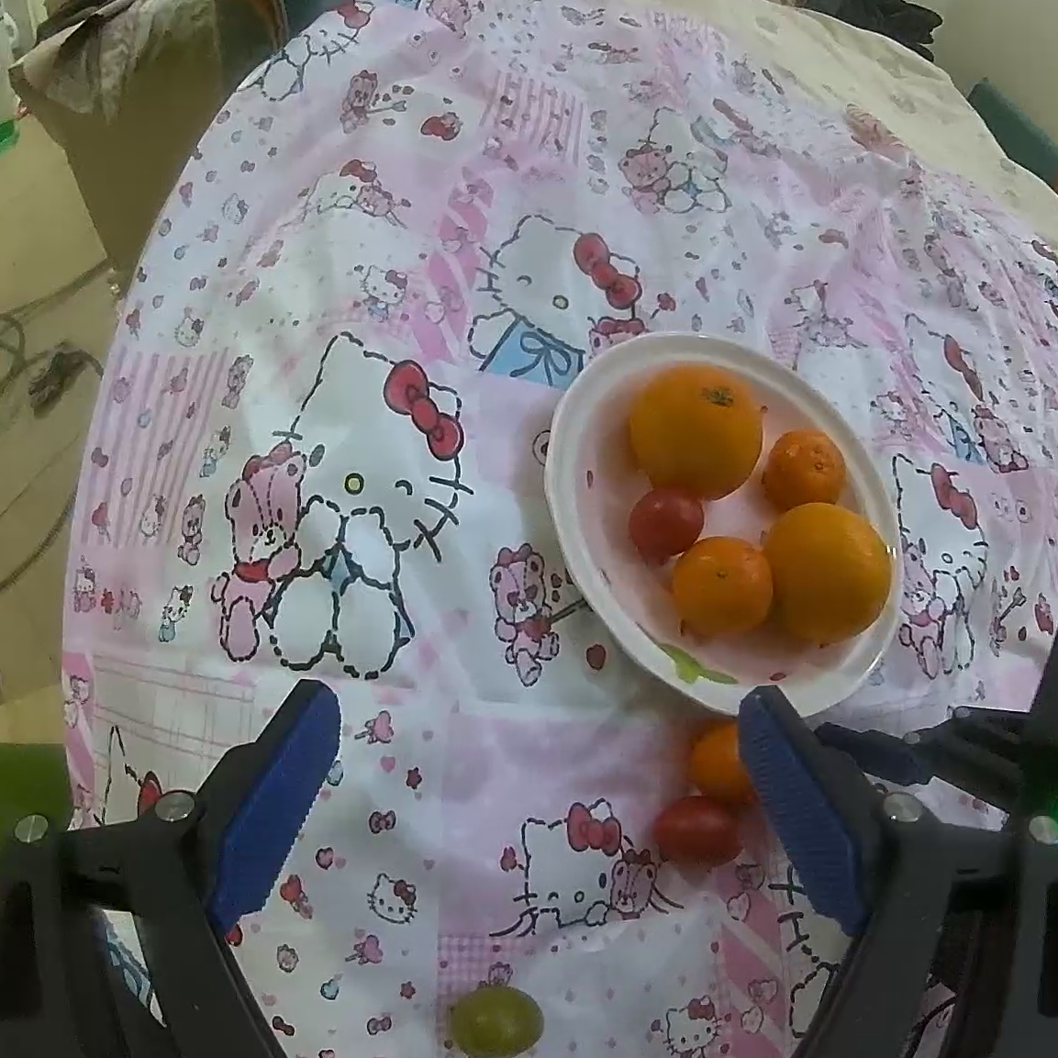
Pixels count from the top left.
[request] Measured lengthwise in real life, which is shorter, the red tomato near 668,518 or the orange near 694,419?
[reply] red tomato
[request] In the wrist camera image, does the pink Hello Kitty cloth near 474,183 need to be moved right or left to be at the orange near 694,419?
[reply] right
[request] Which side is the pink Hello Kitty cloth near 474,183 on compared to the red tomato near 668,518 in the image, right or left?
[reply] left
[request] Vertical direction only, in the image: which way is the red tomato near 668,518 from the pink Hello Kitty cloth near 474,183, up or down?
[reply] down
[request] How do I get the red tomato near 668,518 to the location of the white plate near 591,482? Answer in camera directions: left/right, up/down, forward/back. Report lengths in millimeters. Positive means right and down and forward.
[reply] [-31, -17, 16]
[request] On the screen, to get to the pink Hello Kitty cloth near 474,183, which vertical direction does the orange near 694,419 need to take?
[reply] up
